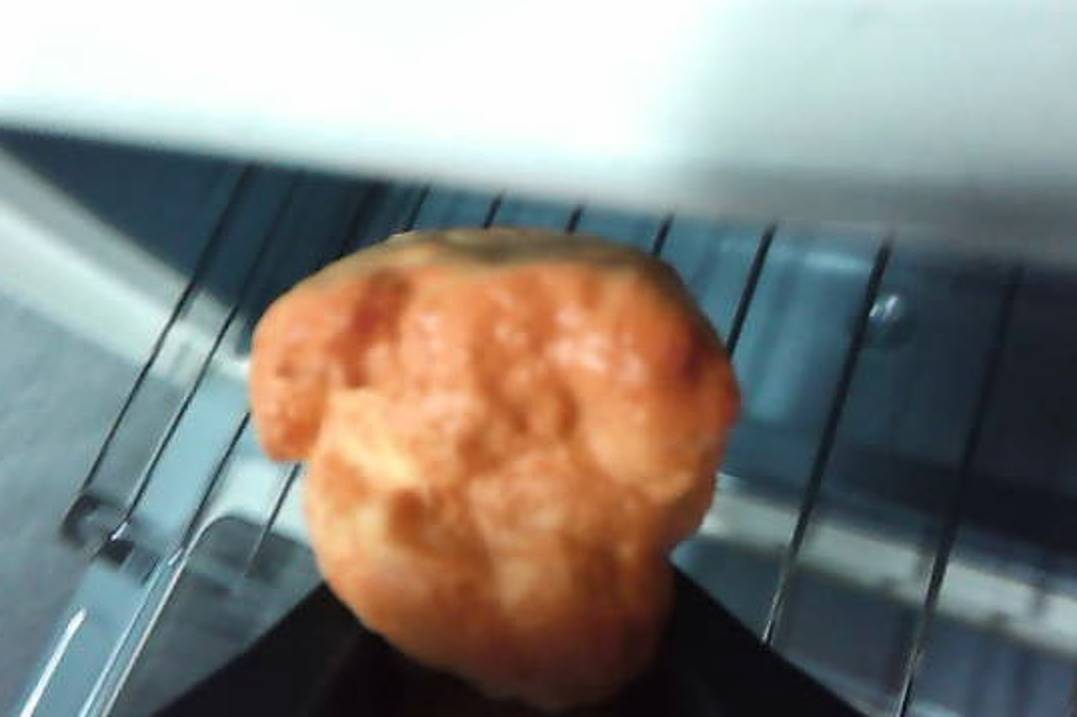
A grasp on the bread requires a jaw opening of about 4 centimetres.
